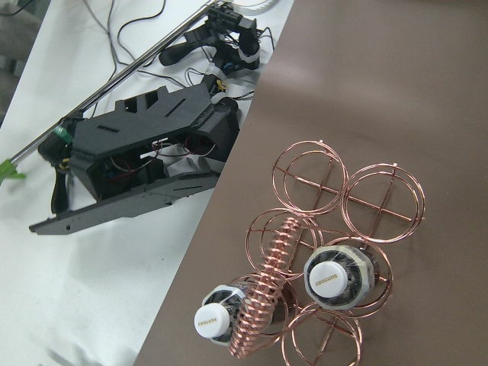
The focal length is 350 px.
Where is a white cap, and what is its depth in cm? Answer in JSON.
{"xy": [212, 319], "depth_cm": 33.3}
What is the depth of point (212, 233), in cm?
57.5
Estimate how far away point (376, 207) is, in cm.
49.7
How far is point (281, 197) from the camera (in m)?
0.545
